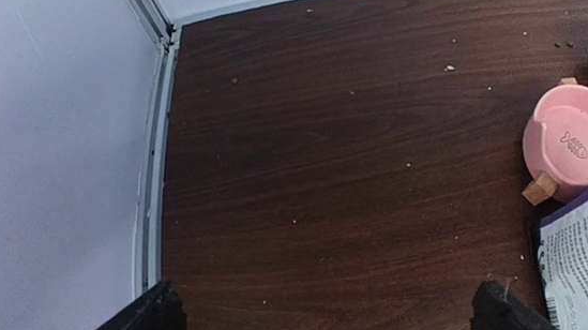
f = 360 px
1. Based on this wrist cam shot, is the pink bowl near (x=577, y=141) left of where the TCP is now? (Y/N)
N.
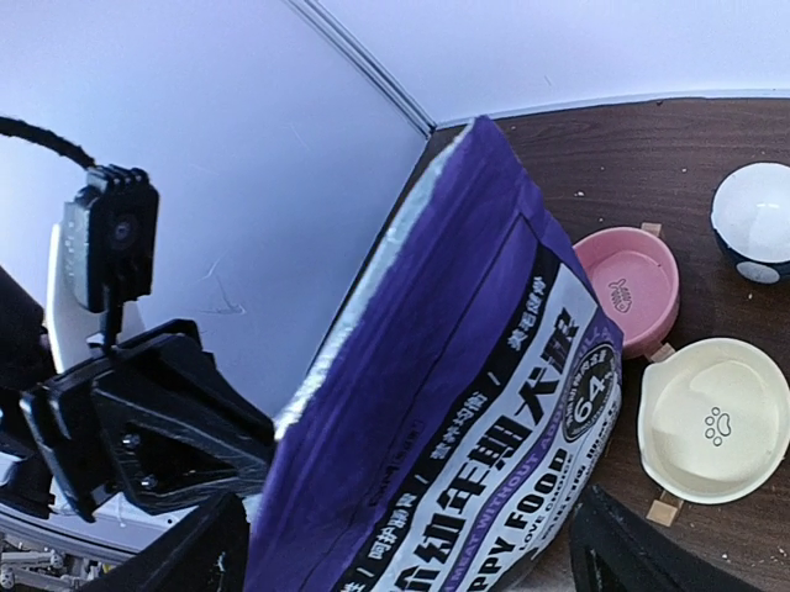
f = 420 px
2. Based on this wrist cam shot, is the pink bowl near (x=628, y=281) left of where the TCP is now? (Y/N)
N.
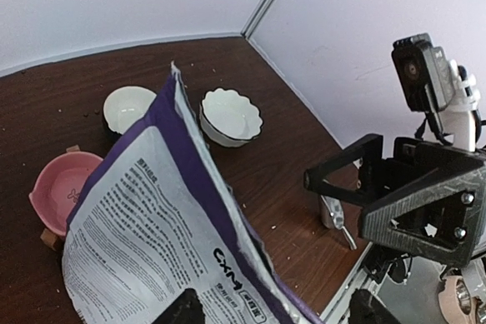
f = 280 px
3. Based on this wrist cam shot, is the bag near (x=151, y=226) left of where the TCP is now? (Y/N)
Y.
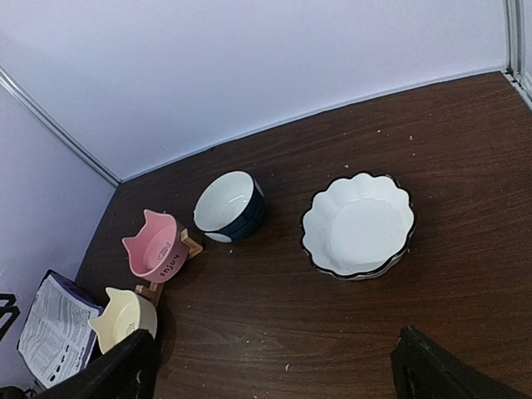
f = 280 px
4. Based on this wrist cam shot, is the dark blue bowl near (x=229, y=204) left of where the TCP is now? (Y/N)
Y.
